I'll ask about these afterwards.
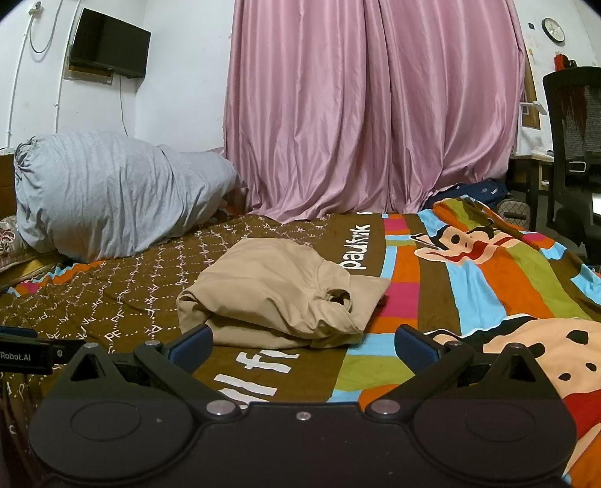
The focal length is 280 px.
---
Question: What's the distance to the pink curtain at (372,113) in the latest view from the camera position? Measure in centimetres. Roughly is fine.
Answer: 122

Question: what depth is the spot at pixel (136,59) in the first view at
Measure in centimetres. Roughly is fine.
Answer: 138

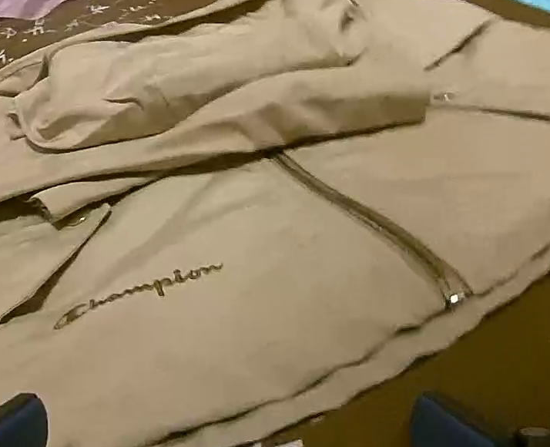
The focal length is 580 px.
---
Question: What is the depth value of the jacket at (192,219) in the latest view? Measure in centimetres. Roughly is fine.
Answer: 29

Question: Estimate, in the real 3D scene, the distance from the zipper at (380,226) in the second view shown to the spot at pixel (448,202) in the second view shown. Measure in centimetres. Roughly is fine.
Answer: 4

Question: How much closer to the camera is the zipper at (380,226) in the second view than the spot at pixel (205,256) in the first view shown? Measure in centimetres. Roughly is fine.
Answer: 53

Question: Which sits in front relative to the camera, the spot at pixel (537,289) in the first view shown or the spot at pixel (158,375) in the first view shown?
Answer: spot at pixel (158,375) in the first view shown

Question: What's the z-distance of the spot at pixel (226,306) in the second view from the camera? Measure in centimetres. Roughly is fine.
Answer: 22

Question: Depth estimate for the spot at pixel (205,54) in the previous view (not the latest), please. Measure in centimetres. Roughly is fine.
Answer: 139

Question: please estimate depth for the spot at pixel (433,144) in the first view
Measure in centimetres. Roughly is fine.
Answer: 124

